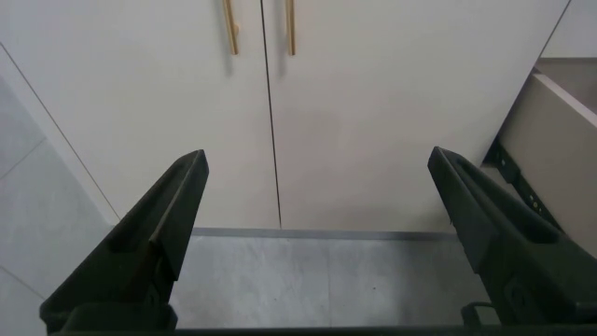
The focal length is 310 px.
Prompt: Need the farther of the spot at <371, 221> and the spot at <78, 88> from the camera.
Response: the spot at <371, 221>

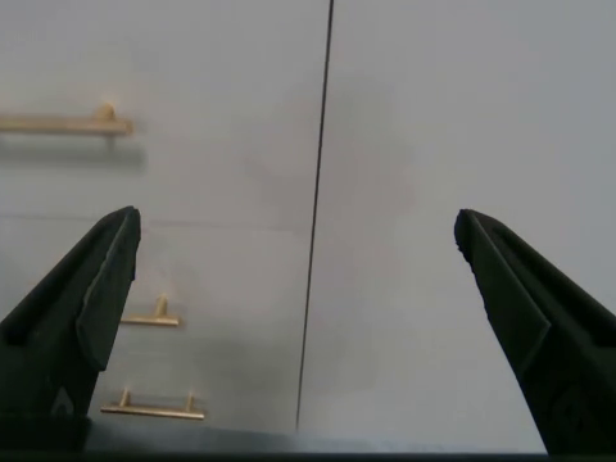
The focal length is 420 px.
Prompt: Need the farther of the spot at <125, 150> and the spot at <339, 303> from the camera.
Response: the spot at <339, 303>

